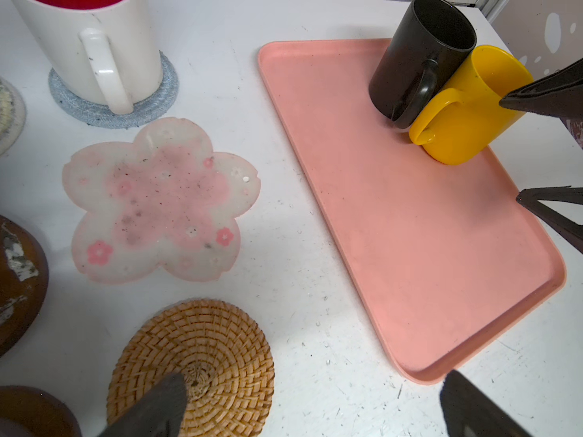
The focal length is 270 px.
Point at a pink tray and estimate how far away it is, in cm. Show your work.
Position in the image: (426, 245)
Edge pixels: (300, 41), (496, 338)
Apparent size = √((496 − 300)² + (338 − 41)²) = 356 px
Physical size ≈ 38.5 cm
Depth = focal length × physical size / apparent size = 270 × 38.5 / 356 = 29.2 cm
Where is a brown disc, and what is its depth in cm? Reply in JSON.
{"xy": [4, 287], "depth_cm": 17.1}
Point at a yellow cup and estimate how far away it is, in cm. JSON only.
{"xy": [471, 107], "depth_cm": 26.7}
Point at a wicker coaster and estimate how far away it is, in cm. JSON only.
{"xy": [197, 360], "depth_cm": 19.1}
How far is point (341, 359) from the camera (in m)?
0.222
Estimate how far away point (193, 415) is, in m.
0.178
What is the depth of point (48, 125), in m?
0.228
